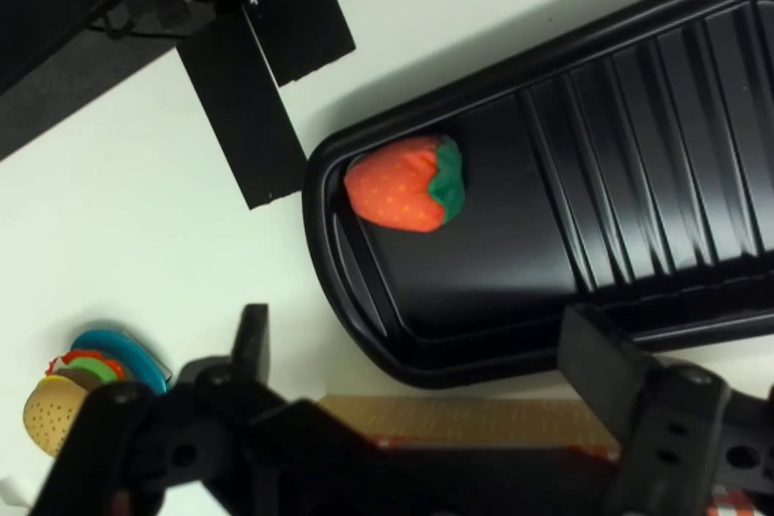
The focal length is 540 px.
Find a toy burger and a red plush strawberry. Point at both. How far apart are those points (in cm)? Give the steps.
Toy burger: at (56, 413), depth ≈ 38.2 cm
Red plush strawberry: at (404, 184), depth ≈ 24.7 cm
Gap in the image plane ≈ 26.6 cm
Depth gap = 38.2 - 24.7 = 13.5 cm
Total distance = sqrt(gap in the image plane^2 + depth gap^2) = sqrt(26.6^2 + 13.5^2) = 29.8 cm
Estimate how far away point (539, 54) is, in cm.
23.2
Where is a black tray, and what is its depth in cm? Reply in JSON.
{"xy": [482, 273], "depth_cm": 29.9}
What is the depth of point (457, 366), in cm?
30.1
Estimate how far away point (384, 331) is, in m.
0.318
